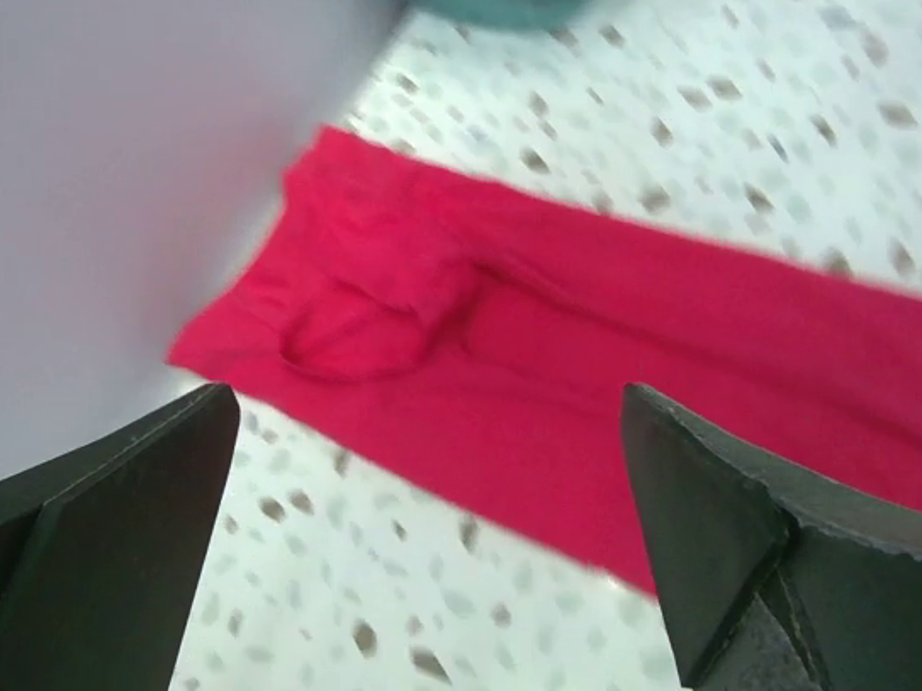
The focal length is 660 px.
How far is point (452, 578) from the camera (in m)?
0.412
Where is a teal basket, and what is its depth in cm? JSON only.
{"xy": [472, 2], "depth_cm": 59.5}
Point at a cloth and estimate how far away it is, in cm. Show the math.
Pixel: (457, 325)
Opposite edges: (551, 545), (643, 228)
Size in pixels = √((643 - 551)² + (545 - 228)²) = 330 px
True size ≈ 22.5 cm
Distance = focal length × true size / size in pixels = 660 × 22.5 / 330 = 45.0 cm
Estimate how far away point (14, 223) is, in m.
0.424
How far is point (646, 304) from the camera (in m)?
0.448
